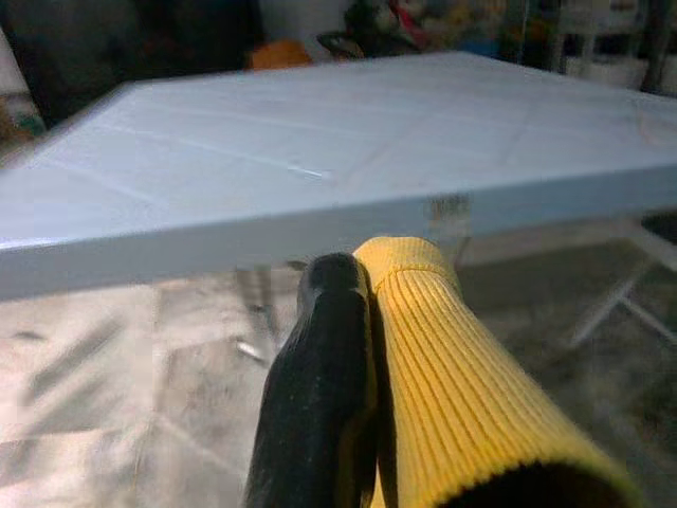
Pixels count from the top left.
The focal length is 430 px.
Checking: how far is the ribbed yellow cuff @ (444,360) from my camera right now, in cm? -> 6.2 centimetres
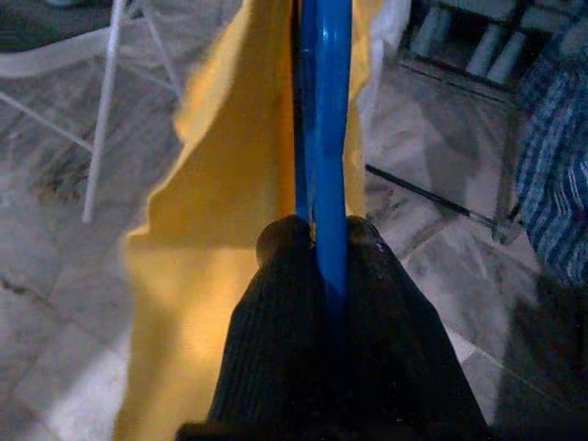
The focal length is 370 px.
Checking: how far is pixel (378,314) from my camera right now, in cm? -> 6.1 centimetres
